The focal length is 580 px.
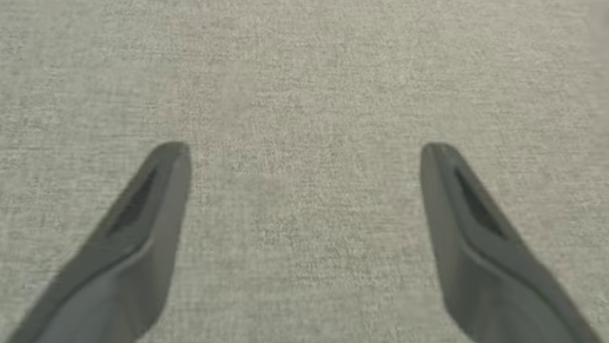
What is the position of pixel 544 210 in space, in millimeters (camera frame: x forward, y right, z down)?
(203, 84, 13)

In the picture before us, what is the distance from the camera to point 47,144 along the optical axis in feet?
0.613

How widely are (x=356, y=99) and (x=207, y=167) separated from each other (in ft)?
0.224

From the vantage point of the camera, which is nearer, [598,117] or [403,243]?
[403,243]

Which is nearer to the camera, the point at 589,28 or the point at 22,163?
the point at 22,163

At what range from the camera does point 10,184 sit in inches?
6.85

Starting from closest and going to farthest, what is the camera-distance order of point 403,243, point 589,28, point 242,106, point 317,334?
1. point 317,334
2. point 403,243
3. point 242,106
4. point 589,28

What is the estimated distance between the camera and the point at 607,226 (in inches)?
7.99

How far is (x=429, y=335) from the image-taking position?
0.167m

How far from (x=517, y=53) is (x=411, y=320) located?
0.154m

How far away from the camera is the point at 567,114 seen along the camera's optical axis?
241 mm

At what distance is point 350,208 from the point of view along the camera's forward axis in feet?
0.624

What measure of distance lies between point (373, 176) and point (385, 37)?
3.36 inches

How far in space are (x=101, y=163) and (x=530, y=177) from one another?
0.494ft

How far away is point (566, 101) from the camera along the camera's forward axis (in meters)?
0.246

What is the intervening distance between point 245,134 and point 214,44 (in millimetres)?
54

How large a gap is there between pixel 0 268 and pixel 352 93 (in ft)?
0.449

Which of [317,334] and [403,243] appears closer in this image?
[317,334]

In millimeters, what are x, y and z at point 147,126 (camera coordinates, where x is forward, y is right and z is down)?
(199, -54, -16)

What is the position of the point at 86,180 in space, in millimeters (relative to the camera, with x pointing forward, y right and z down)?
(180, -68, 3)

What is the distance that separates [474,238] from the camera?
0.292 ft

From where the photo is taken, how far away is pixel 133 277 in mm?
84

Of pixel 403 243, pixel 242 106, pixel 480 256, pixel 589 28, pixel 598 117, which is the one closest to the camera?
pixel 480 256
